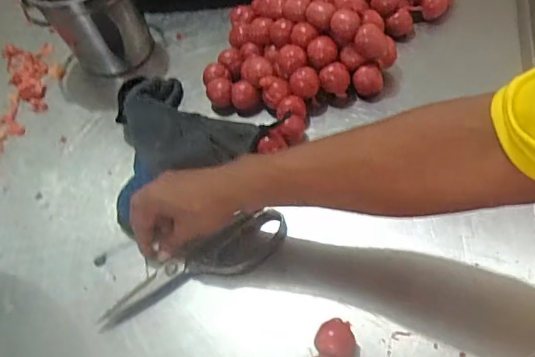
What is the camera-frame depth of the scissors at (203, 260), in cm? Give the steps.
Edge pixels: (100, 329), (284, 219)
Real size across the view ≈ 21.9 cm
Size in pixels = √((284 - 100)² + (329 - 219)²) = 214 px
Focal length ≈ 490 px
Depth = focal length · real size / size in pixels = 490 · 21.9 / 214 = 50.1 cm
